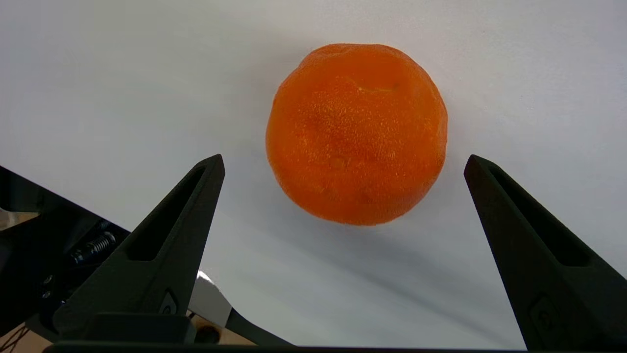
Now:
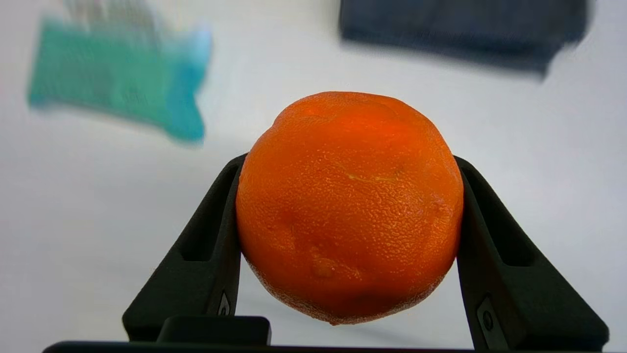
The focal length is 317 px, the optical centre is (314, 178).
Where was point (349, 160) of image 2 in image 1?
moved
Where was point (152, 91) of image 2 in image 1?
out of view
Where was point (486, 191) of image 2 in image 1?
on the gripper
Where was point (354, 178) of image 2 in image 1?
moved
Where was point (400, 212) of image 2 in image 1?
moved
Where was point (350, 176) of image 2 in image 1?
moved
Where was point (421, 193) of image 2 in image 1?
moved
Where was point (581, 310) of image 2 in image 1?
on the gripper
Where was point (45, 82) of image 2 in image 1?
out of view
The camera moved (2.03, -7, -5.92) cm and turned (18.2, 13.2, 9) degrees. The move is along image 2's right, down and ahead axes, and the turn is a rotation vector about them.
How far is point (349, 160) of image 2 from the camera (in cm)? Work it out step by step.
Same point in image 1: it moved, so can't triangulate
Depth ≈ 8.2 cm
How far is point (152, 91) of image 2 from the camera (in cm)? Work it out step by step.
Same point in image 1: out of view, so can't triangulate
Depth ≈ 25.8 cm
